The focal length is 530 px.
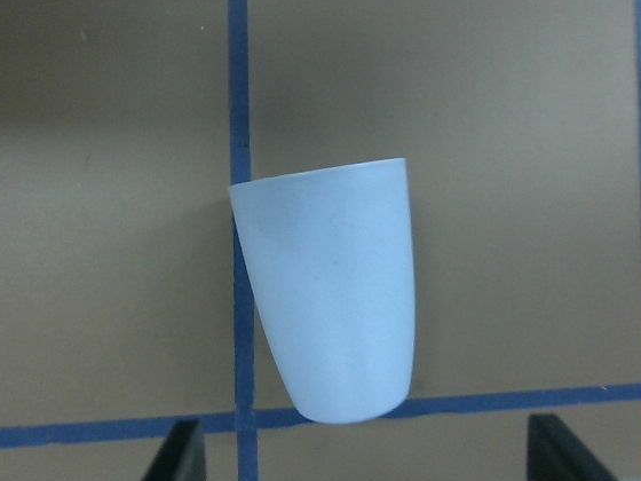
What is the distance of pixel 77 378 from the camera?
255mm

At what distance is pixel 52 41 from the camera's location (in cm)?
25.5

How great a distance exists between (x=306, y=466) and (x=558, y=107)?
0.241m

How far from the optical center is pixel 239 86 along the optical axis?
0.271 m

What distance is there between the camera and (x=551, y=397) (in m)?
0.299

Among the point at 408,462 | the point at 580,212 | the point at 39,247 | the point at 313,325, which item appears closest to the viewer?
the point at 313,325

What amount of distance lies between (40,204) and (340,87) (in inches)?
6.28

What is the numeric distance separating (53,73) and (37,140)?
0.109 feet

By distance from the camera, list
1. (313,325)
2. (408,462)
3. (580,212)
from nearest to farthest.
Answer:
(313,325), (408,462), (580,212)

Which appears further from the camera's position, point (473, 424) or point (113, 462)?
point (473, 424)

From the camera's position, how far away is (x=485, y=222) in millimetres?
294

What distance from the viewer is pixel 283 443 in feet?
0.891

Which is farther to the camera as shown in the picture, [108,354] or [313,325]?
[108,354]

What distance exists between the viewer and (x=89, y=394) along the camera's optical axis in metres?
0.255

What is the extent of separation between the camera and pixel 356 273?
0.208 meters

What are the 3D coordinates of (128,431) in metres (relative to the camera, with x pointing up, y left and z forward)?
(-0.092, 0.093, 0.258)

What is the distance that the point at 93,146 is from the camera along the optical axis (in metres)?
0.258

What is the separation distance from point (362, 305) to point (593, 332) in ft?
0.559

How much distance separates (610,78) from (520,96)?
59 mm

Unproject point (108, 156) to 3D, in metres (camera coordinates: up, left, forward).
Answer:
(0.041, 0.103, 0.259)

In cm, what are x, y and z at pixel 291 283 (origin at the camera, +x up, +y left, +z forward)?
(-1.7, 1.2, 21.2)

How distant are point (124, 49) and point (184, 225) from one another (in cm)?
9.1
